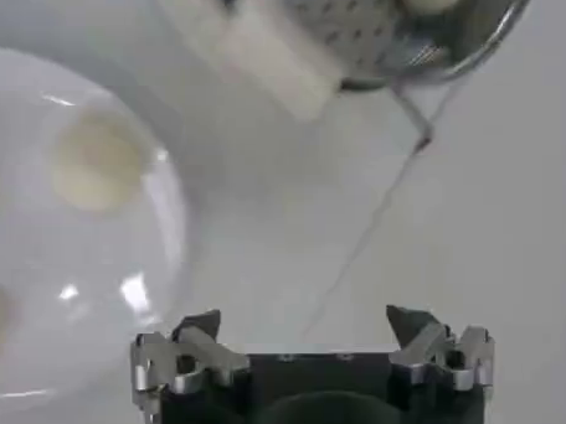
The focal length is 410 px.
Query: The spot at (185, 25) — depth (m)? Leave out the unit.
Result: 0.384
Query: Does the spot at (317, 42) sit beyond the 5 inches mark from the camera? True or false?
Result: True.
